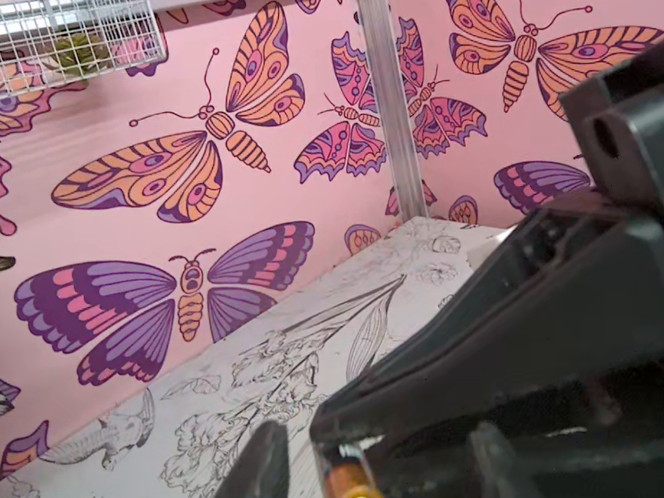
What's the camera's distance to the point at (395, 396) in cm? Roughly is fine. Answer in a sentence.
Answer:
It's roughly 11 cm from the lens.
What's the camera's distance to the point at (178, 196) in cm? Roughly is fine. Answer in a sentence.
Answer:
It's roughly 69 cm from the lens.
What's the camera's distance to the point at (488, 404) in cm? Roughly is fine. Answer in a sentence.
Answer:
It's roughly 10 cm from the lens.
